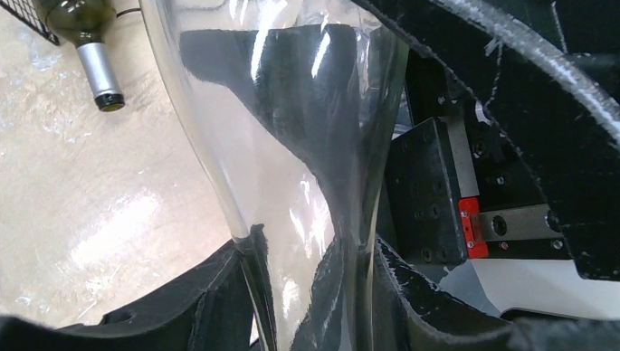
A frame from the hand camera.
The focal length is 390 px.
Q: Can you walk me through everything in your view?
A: A large transparent, glossy object fills the middle of the view, between two black ridged fingers at the bottom. To the left is a pale, shiny surface with a dark olive-green bottle lying at the top, next to part of a black wire item. On the right are black mechanical parts with a small red piece and some metal strips.
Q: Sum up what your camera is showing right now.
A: It shows a clear, glossy object up close between black gripper fingers, above a pale surface with a dark bottle at the upper left and black machinery on the right.
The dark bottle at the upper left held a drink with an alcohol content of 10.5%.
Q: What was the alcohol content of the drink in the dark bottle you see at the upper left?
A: The drink's alcohol content was 10.5%.
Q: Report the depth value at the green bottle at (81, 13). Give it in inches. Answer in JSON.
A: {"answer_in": 16.3}
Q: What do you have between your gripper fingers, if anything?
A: A clear, shiny see-through object is between my black gripper fingers.
